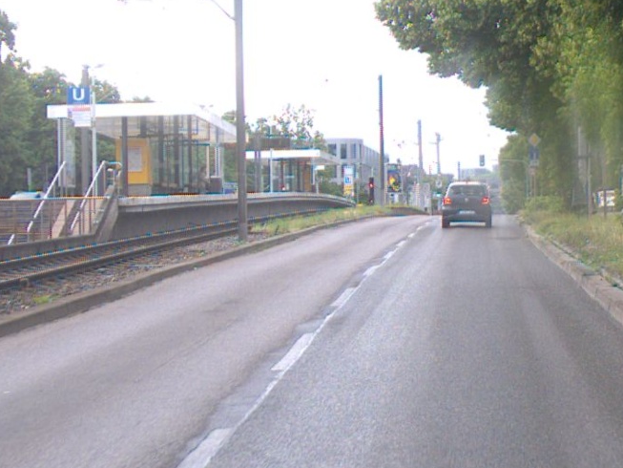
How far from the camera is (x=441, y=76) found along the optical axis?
55126 mm

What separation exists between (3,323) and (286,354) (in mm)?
3786

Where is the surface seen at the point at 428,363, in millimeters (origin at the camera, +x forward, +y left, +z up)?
(13144, -997, -1049)

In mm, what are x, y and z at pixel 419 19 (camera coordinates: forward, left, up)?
(50378, -3538, 6712)

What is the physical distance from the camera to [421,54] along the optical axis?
50.8 meters

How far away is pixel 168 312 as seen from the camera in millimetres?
18889

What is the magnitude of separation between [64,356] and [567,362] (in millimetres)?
4668

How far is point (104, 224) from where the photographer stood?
1557 inches

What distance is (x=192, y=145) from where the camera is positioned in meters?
68.9

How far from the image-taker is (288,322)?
17339 mm

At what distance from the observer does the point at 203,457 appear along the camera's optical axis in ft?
29.2

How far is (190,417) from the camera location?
10.6 m

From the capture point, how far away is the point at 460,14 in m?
49.2

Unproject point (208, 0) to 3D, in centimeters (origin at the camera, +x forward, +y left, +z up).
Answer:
(4041, 266, 578)

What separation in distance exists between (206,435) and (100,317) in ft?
29.6
